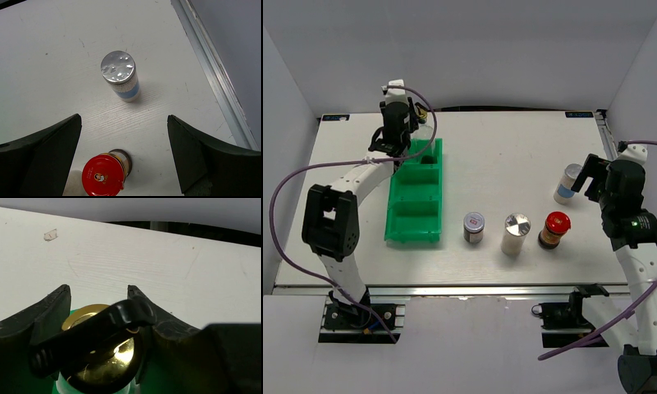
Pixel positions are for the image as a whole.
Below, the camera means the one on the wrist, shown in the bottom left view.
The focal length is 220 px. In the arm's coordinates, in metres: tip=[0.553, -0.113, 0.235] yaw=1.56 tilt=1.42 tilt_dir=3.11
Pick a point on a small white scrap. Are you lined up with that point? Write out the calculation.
Small white scrap: pixel (50, 235)
Where the gripper would land if lowered straight down: (89, 347)
Offset right in the picture ≈ -0.084 m
Offset up in the picture ≈ 0.205 m
Picture right, in the arm's axes = (cos(yaw), sin(yaw)) = (cos(1.56), sin(1.56)) = (0.011, 1.000)
Picture up, in the arm's axes = (-sin(yaw), cos(yaw)) = (-1.000, 0.011)
Move = offset right × picture right + offset up × picture up = -0.084 × (0.011, 1.000) + 0.205 × (-1.000, 0.011) = (-0.206, -0.082) m
Goal = tip + move = (0.553, -0.113) + (-0.206, -0.082) = (0.347, -0.195) m
Length of the move = √((-0.206)² + (-0.082)²) = 0.222 m
Lined up (within 0.02 m)? 0.222 ≥ 0.02, so no
